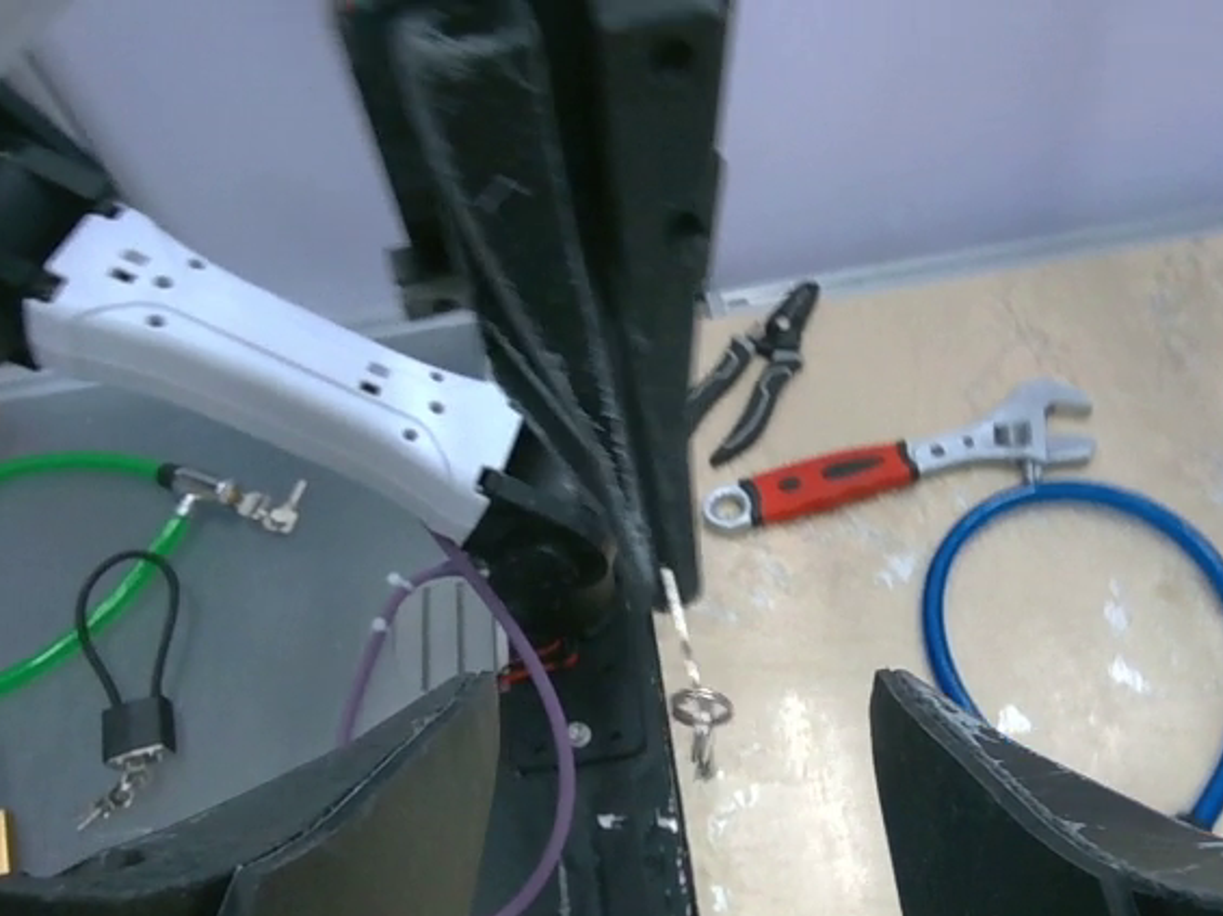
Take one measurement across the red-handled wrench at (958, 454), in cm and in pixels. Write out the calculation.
Real size ≈ 24.5 cm
Endpoints: (733, 532), (1090, 410)
Apparent size = sqrt((1090 - 733)^2 + (532 - 410)^2) = 377 px
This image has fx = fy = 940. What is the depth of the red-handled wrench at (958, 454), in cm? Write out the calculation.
Distance = focal length * real size / apparent size = 940 * 24.5 / 377 = 61.1 cm
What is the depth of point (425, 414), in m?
0.411
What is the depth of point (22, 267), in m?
0.353
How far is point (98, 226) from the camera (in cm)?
37.7
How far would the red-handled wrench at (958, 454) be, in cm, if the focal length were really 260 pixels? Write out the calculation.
Distance = focal length * real size / apparent size = 260 * 24.5 / 377 = 16.9 cm
